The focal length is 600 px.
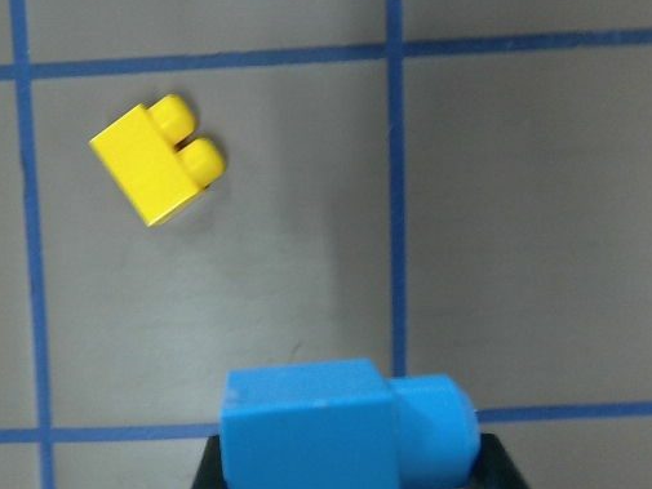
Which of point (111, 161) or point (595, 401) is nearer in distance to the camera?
point (111, 161)

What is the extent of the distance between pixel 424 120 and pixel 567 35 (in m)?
0.108

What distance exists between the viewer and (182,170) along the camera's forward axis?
0.375 meters

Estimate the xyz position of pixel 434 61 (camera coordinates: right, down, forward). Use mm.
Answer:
(71, -120, 394)

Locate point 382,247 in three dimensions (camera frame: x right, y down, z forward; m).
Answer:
(0.038, 0.002, 0.403)

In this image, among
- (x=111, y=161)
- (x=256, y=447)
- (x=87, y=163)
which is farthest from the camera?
(x=87, y=163)

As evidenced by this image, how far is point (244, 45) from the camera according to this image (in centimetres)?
39.0

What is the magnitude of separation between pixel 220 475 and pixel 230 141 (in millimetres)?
293

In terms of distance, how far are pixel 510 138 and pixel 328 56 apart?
13.2 centimetres

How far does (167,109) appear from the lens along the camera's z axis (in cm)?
37.9

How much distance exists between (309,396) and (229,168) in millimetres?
288

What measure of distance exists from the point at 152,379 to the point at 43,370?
7.5cm

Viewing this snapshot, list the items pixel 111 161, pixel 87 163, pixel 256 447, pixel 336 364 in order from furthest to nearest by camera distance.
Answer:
pixel 87 163 > pixel 111 161 > pixel 336 364 > pixel 256 447

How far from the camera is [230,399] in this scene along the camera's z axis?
0.424 ft

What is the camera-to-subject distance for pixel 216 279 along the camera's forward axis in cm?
40.2

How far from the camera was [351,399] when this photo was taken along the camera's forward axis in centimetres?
12.5

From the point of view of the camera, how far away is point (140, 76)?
39.0 centimetres

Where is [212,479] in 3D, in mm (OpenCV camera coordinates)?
(-25, 51, 129)

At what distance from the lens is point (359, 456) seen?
0.124 meters

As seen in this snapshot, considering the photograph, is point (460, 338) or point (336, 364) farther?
point (460, 338)

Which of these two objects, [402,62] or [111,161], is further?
[402,62]

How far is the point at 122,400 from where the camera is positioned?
15.99 inches

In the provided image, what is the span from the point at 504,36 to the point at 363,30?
9.2cm
